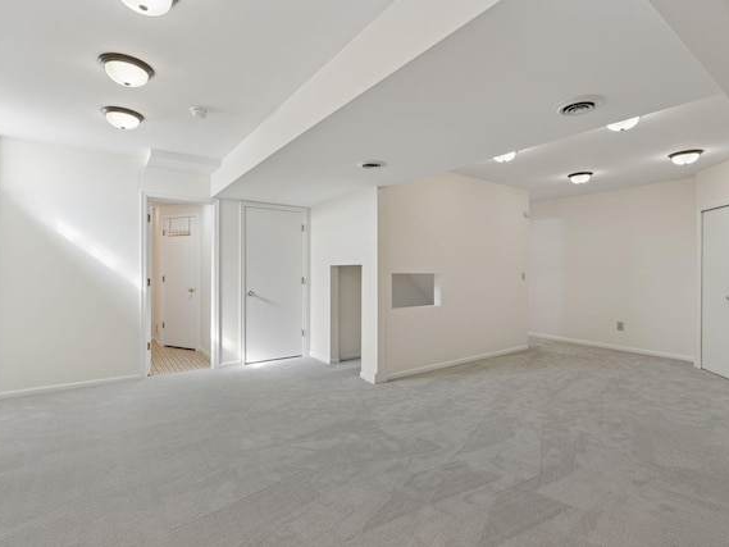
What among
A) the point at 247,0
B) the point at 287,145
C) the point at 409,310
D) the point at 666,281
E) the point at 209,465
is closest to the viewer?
the point at 247,0

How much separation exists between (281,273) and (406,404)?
2.81 m

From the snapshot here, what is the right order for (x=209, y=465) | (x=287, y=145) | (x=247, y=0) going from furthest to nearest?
(x=287, y=145) > (x=209, y=465) > (x=247, y=0)

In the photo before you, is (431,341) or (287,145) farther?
(431,341)

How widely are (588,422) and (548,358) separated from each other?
2394 mm

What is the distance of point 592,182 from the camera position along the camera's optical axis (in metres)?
5.43

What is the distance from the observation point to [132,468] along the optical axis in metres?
2.39

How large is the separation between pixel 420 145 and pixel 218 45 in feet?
4.90

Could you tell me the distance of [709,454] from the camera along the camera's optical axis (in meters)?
2.46

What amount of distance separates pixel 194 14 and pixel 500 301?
497cm

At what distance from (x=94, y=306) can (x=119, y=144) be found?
72.2 inches

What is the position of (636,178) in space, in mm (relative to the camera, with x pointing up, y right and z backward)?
(1363, 3908, -5155)

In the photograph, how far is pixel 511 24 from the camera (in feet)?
4.60

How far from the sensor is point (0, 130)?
3591mm

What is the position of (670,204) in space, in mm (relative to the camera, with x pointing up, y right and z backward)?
(1016, 4503, -5258)

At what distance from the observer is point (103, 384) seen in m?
4.21

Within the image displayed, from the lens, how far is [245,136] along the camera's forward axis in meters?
3.67

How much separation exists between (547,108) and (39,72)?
3.34 meters

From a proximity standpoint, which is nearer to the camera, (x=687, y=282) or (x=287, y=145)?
(x=287, y=145)

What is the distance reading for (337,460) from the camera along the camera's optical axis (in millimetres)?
2442

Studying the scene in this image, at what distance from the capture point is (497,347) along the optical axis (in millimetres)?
5462

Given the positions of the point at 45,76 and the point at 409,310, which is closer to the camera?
the point at 45,76

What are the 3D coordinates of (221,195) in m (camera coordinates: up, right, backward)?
(1.01, -1.85, -4.77)
